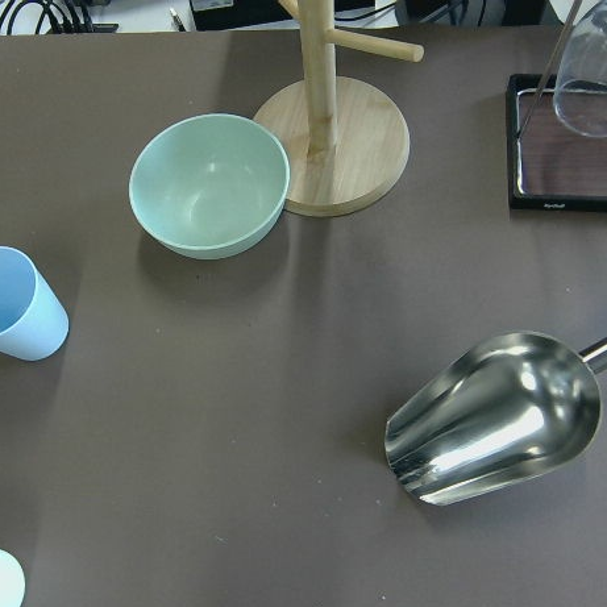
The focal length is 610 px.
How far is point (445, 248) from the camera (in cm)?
50.7
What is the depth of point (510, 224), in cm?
50.7
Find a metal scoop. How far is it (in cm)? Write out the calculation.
Position in the image: (510, 411)
Endpoints: (512, 333), (557, 466)
Size in the image = sqrt((557 - 512)^2 + (466 - 333)^2) = 140 px
Physical size ≈ 9.2 cm
Distance from the camera = focal length * physical size / size in the image = 610 * 9.2 / 140 = 40.1 cm
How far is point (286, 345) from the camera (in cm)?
49.3
